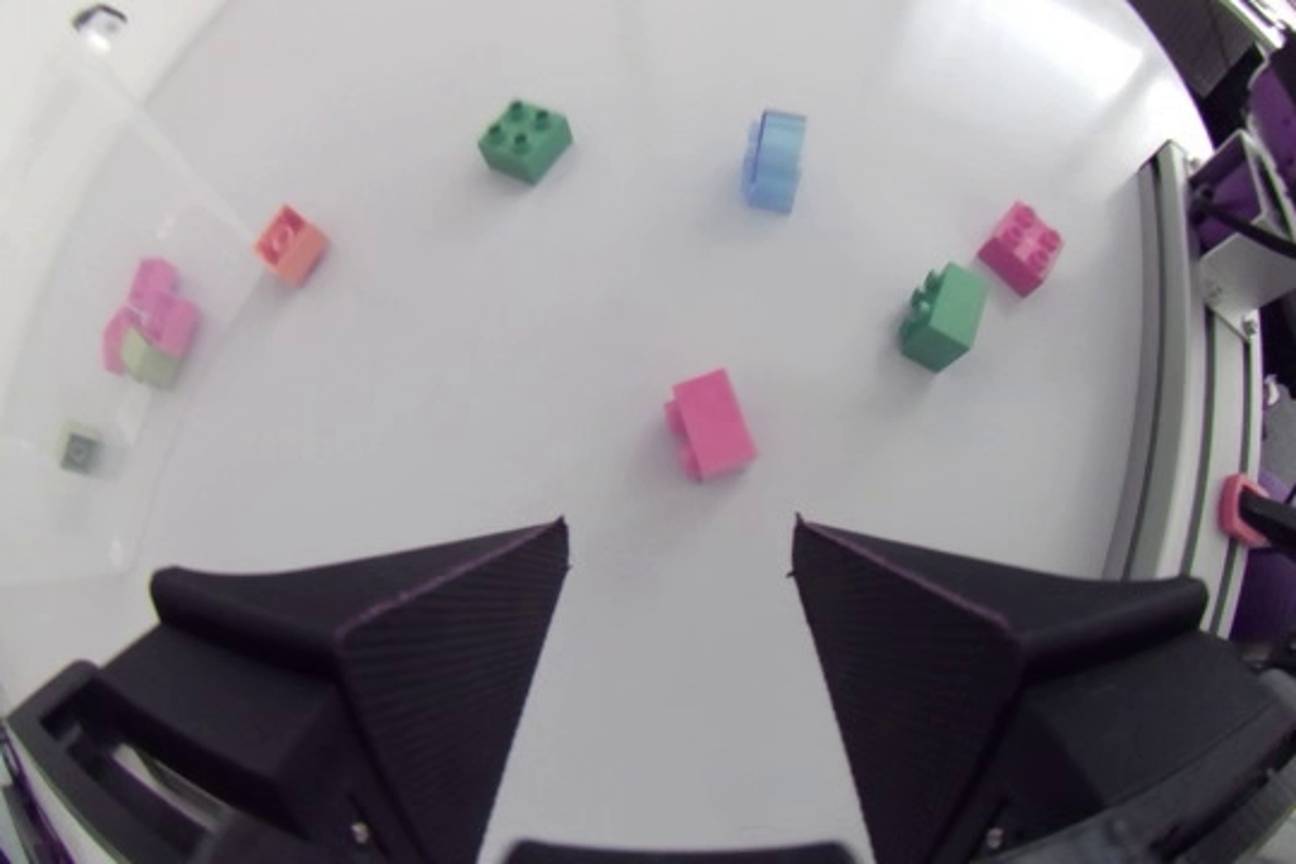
**Question:** Determine the physical width of the pink brick seen at (711, 421).
**Answer:** about 23 mm

**Question:** I'm trying to tell which is farther from the camera, the orange brick seen at (289, 241) or the pink brick seen at (711, 421).
**Answer:** the orange brick

**Question:** I'm curious how long the pink brick seen at (711, 421) is.
**Answer:** about 34 mm

